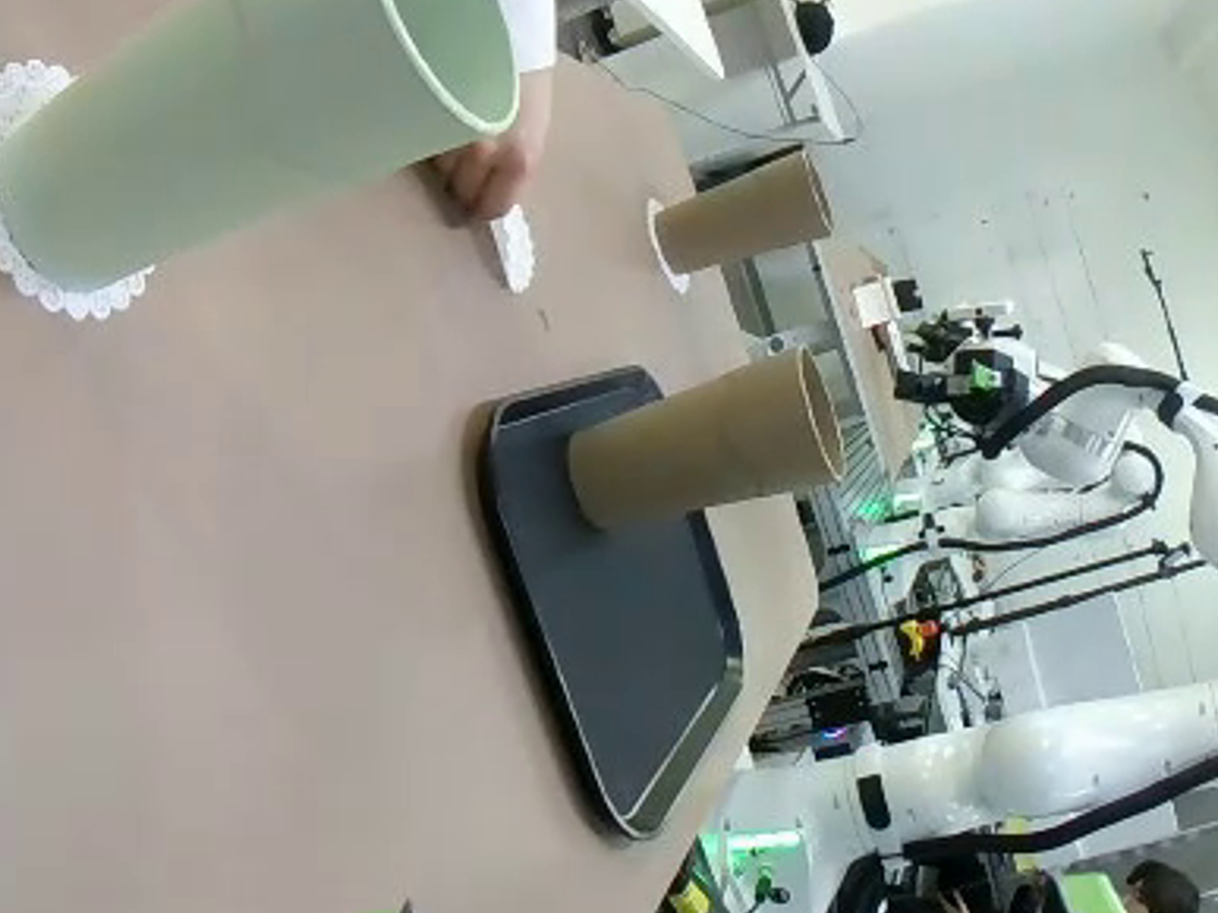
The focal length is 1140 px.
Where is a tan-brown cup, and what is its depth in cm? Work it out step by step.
Position in the image: (753, 429)
Edge pixels: (573, 488), (833, 410)
Span in the image = √((833 − 573)² + (488 − 410)²) = 271 px
True span ≈ 16.4 cm
Distance = focal length × true span / span in the image = 1140 × 16.4 / 271 = 69.0 cm
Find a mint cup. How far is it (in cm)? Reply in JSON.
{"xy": [341, 58], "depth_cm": 25.8}
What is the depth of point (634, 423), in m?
0.680
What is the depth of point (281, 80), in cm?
26.4
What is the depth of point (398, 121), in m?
0.276
